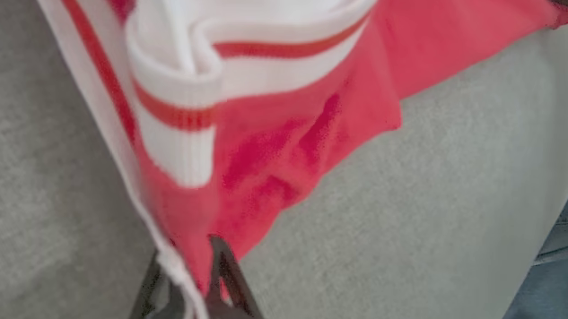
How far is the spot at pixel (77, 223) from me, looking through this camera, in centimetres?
10.4 centimetres
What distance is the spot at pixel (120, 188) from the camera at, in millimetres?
113 millimetres
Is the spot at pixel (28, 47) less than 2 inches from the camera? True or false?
false
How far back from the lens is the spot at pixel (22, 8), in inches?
4.1 inches
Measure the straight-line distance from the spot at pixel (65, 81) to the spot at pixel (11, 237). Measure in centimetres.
4.2 centimetres
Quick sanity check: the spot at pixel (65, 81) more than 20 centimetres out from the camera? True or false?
false
